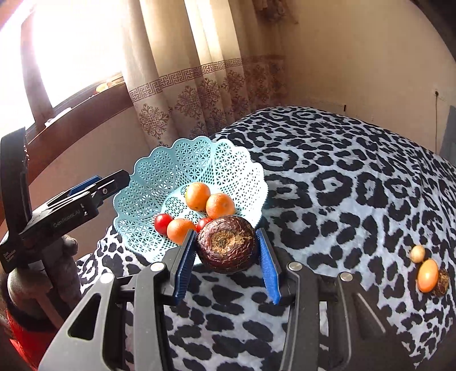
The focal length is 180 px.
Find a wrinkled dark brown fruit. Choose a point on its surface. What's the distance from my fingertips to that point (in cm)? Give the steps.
Where the fingertips would meet: pixel (228, 236), depth ~ 12.9 cm
Wrinkled dark brown fruit: pixel (227, 242), depth ~ 10.5 cm
Forward = object depth - fingertip depth = 10.5 - 12.9 = -2.4 cm
Right of the fingertips ~ -0.1 cm
Down from the fingertips ~ -0.3 cm
Total distance = sqrt(forward**2 + right**2 + down**2) = sqrt((-2.4)**2 + (-0.1)**2 + (-0.3)**2) = 2.4 cm
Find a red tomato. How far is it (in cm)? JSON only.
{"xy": [162, 221], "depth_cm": 22.7}
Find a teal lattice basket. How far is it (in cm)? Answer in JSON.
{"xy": [162, 177], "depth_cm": 29.2}
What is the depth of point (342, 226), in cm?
19.6
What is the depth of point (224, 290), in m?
0.17
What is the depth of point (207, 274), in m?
0.19
